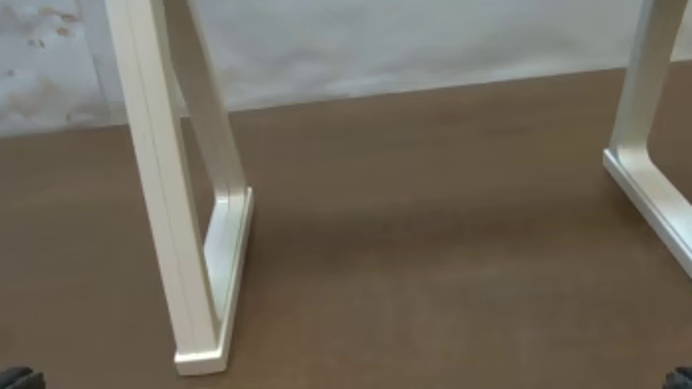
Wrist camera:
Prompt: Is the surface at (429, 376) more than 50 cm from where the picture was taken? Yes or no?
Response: No.

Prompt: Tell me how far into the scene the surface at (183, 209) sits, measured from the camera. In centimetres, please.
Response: 31.6 cm.

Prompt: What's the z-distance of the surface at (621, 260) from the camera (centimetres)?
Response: 38.3 cm.

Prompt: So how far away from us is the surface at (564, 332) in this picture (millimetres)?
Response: 339 mm.

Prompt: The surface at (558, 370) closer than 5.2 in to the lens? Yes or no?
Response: No.

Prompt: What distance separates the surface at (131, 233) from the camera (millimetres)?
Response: 466 mm.

